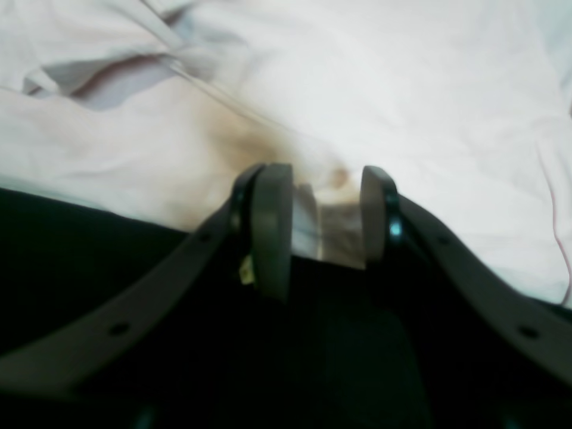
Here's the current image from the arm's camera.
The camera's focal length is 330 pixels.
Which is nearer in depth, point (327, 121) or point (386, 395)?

point (327, 121)

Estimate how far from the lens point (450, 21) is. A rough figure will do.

0.15 m

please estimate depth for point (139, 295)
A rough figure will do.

0.07 m

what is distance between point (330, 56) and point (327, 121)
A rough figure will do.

0.03 m

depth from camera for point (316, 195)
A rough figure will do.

0.17 m

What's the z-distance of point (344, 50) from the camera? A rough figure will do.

0.16 m

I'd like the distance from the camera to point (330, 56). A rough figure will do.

0.16 m

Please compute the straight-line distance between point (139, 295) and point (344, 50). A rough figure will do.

0.14 m

